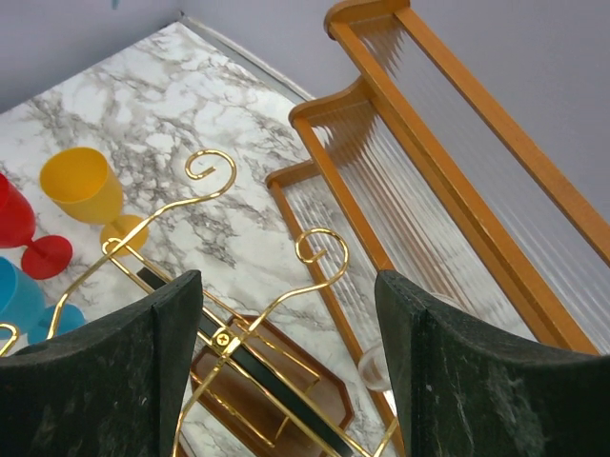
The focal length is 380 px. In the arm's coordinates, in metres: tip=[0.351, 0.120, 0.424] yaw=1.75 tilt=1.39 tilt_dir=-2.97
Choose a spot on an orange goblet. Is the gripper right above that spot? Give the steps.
Orange goblet: pixel (79, 180)
Going straight down, the gripper lands at: (281, 391)
Offset right in the picture ≈ -0.266 m
Offset up in the picture ≈ 0.238 m
Picture right, in the arm's axes = (cos(yaw), sin(yaw)) = (cos(1.75), sin(1.75)) = (-0.178, 0.984)
Picture up, in the arm's axes = (-sin(yaw), cos(yaw)) = (-0.984, -0.178)
Move = offset right × picture right + offset up × picture up = -0.266 × (-0.178, 0.984) + 0.238 × (-0.984, -0.178) = (-0.187, -0.304) m
New position = tip + move = (0.351, 0.120) + (-0.187, -0.304) = (0.164, -0.184) m
Length of the move = √((-0.187)² + (-0.304)²) = 0.357 m
Lined up (within 0.02 m)? 0.357 ≥ 0.02, so no
